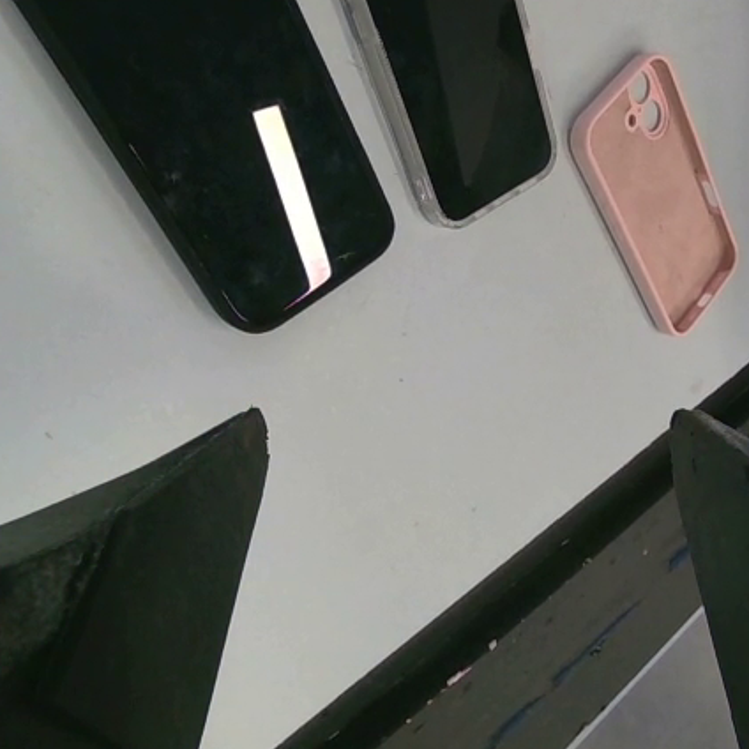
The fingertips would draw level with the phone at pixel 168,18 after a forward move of five inches.
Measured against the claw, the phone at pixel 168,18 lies left.
